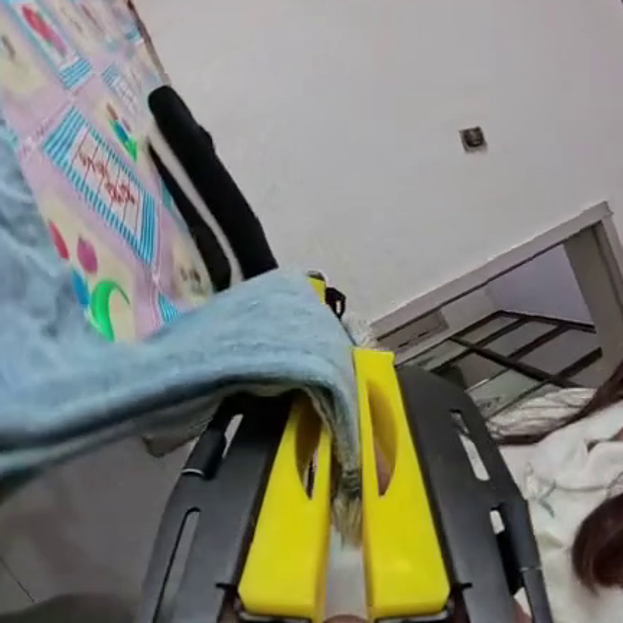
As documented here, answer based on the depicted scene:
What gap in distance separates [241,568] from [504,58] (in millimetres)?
2014

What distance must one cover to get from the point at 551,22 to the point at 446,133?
925 mm

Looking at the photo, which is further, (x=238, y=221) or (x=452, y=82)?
(x=452, y=82)

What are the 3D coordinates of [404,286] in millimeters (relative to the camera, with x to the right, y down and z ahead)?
(349, -99, 1511)

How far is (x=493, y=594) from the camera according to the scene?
0.054m

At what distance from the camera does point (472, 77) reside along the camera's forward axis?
4.847 ft

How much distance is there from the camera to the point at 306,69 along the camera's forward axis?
1.448 meters

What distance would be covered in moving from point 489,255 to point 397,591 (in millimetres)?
1652

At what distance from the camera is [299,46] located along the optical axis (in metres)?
1.440

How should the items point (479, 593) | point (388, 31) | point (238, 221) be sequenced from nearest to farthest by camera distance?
point (479, 593), point (238, 221), point (388, 31)

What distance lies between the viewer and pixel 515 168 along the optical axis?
151.9 cm

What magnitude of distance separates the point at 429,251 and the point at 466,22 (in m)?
1.060

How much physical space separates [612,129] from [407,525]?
227.6 centimetres

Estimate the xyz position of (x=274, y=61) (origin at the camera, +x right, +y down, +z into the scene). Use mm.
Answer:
(-161, -977, 1446)

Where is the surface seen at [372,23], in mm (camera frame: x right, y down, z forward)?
(216, -1180, 1435)

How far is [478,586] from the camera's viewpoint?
5.6 centimetres

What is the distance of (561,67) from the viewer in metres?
1.505

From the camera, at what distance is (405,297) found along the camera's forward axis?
151.4cm

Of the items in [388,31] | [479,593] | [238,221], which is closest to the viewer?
[479,593]

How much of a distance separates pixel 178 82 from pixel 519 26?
1502 millimetres

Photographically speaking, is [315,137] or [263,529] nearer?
[263,529]

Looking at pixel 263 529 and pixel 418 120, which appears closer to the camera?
pixel 263 529

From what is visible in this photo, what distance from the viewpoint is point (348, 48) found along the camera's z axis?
1.443 m
